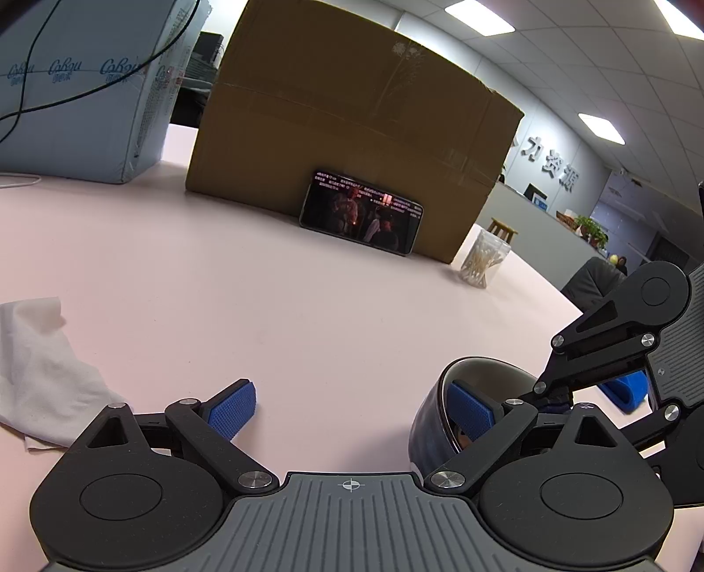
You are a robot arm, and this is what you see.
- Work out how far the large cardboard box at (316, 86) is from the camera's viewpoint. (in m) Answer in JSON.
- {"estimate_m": 0.312}
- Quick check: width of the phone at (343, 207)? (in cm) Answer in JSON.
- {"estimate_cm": 7.3}
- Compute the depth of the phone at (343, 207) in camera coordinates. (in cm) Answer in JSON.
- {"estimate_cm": 38.4}
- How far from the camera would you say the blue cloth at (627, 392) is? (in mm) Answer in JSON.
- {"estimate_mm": 308}
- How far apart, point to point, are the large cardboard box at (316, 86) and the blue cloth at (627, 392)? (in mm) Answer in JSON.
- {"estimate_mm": 543}
